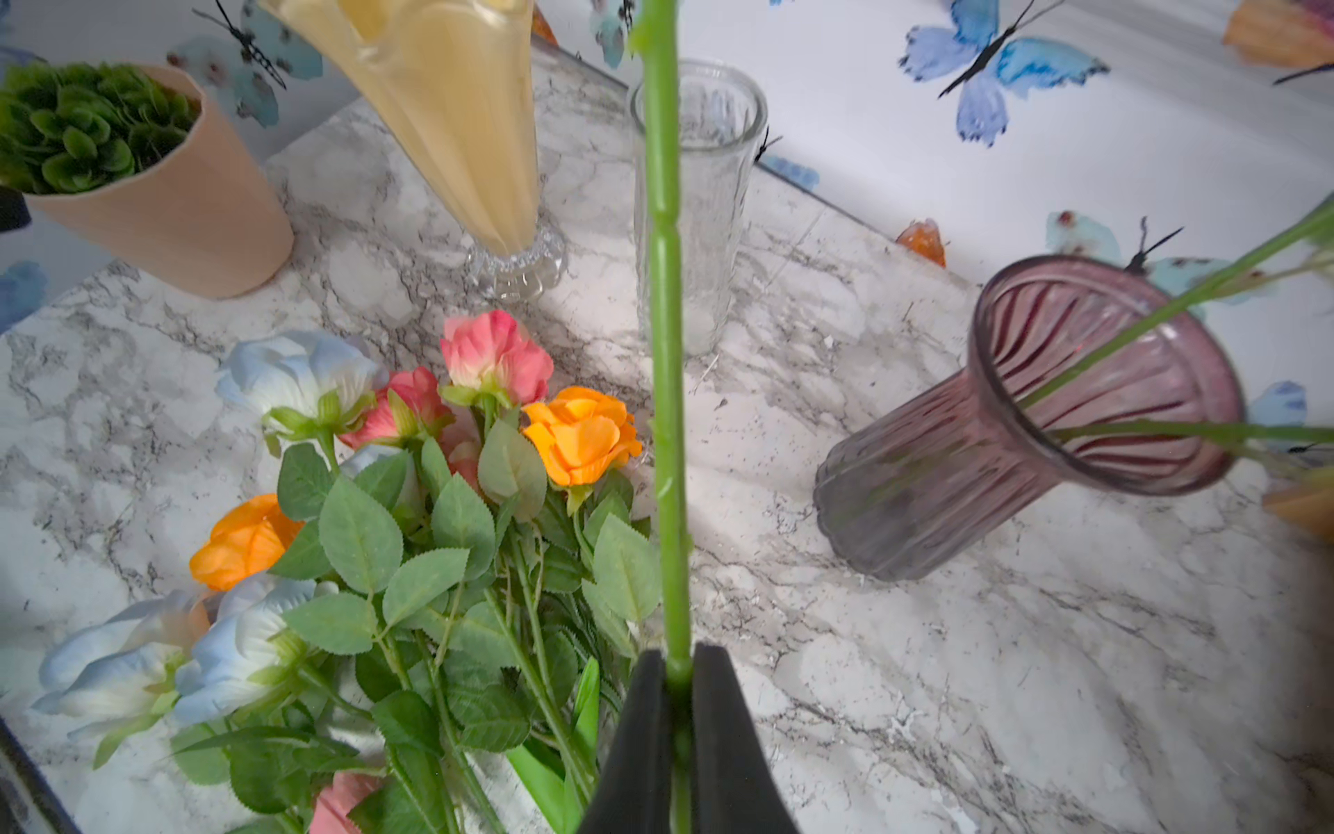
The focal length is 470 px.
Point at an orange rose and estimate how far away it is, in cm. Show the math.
Position in the image: (581, 432)
Endpoints: (541, 455), (624, 406)
Apparent span = √((624 − 541)² + (455 − 406)²) = 96 px
Actual span ≈ 5.9 cm
Depth = focal length × actual span / apparent span = 470 × 5.9 / 96 = 28.9 cm
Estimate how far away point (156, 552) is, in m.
0.334
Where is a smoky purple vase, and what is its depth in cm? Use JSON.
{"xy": [924, 481], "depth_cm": 24.9}
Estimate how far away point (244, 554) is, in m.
0.289
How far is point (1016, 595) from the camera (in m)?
0.342
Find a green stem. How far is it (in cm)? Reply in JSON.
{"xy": [1072, 372], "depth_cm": 19.8}
